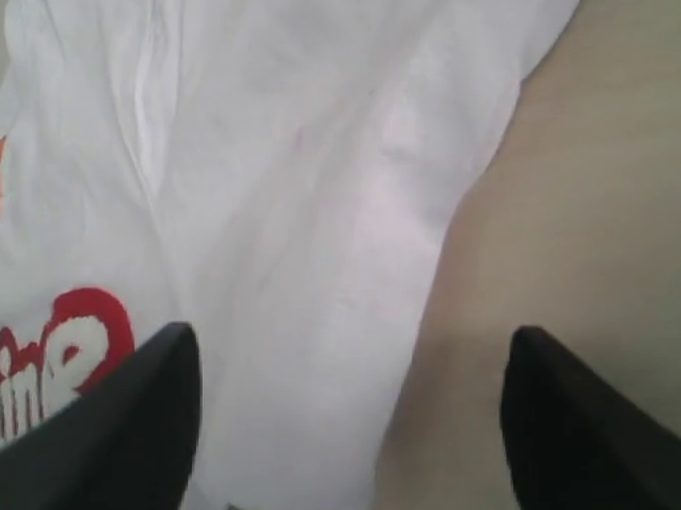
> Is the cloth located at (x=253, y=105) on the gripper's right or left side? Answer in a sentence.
To grasp the cloth located at (x=253, y=105), the jaws have to slide left.
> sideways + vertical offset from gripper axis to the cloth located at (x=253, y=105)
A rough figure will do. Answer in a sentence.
The alignment correction needed for the cloth located at (x=253, y=105) in the gripper's frame is 1 inch left and 1 inch up.
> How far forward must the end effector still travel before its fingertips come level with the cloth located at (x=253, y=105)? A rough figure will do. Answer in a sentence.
In the gripper's forward direction, the gap from the tips to the cloth located at (x=253, y=105) measures 4 inches.
